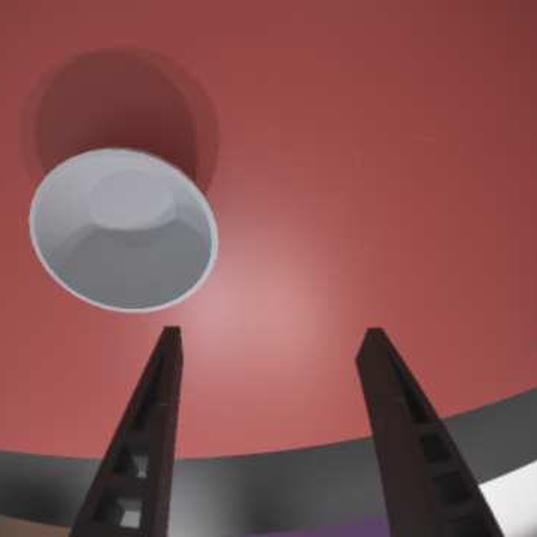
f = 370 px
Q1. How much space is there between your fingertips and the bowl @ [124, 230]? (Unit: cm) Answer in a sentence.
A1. Measured at the fingertips, my distance to the bowl @ [124, 230] is 14.1 cm.

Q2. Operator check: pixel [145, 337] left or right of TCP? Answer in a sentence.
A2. To bring the tool in line with pixel [145, 337], nudge it left.

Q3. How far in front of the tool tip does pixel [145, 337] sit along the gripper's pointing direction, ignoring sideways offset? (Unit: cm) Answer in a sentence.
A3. In the gripper's forward direction, the gap from the tips to pixel [145, 337] measures 12.1 cm.

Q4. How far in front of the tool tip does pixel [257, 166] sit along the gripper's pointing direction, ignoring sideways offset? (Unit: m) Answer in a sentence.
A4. The approach depth from the fingertips to pixel [257, 166] is about 0.122 m.

